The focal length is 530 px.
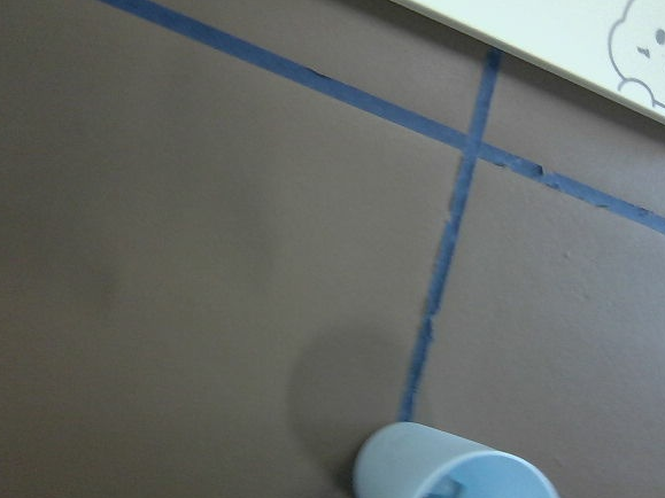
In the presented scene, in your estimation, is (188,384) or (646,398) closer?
(188,384)

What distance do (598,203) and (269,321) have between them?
220 mm

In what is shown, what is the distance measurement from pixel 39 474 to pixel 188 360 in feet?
0.27

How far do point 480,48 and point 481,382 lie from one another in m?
0.20

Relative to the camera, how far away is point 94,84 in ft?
0.85

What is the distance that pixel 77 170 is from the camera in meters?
0.26

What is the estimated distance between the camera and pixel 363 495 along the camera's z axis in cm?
25.9

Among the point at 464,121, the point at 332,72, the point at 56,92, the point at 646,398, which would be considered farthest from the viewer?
the point at 646,398

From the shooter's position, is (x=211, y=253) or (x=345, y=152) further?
(x=345, y=152)

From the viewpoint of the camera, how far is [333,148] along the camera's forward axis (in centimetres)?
28.9

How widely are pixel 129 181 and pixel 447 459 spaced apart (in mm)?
193

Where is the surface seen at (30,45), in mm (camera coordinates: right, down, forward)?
(-141, -95, 251)

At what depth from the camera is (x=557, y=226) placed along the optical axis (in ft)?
1.07

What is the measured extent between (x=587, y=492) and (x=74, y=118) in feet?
1.18

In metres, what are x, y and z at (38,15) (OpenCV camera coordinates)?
(-0.137, -0.109, 0.253)

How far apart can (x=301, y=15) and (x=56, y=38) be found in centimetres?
12.0

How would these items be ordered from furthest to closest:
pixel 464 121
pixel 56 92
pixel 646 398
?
pixel 646 398 > pixel 464 121 > pixel 56 92

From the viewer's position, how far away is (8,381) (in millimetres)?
244

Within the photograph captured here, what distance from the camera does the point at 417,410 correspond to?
297 millimetres

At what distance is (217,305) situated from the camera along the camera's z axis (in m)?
0.27

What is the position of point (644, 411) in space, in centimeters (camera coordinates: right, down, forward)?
(20.2, 10.5, 34.0)

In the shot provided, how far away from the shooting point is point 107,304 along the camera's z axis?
0.842ft

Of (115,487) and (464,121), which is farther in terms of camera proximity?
(464,121)
